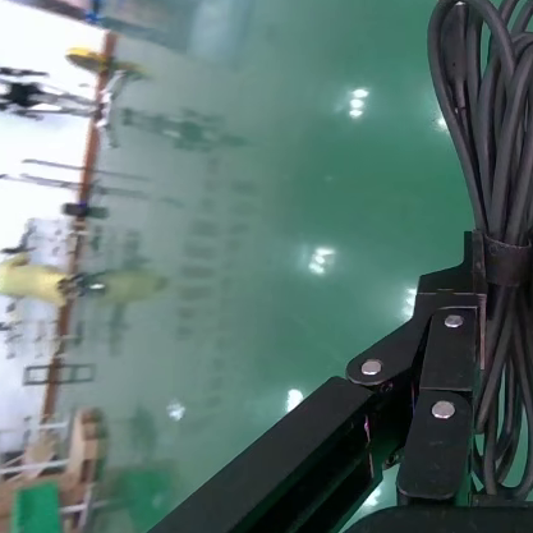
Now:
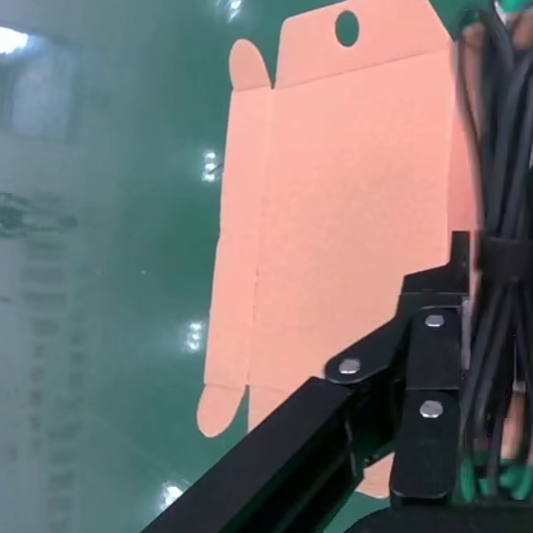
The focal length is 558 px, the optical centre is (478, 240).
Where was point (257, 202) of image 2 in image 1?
out of view
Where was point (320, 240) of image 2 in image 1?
out of view
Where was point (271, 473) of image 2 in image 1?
on the gripper
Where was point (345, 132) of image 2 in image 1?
out of view
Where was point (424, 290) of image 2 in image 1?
on the gripper
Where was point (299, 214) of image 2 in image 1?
out of view
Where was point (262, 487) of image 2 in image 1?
on the gripper
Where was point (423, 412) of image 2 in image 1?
on the gripper
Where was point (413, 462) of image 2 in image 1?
on the gripper
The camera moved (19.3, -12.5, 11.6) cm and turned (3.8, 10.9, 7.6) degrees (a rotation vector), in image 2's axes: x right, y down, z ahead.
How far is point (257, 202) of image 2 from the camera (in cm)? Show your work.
Match in image 1: out of view, so can't triangulate
Estimated depth ≈ 44.4 cm
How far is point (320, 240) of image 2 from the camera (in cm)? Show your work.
Match in image 1: out of view, so can't triangulate
Estimated depth ≈ 39.5 cm
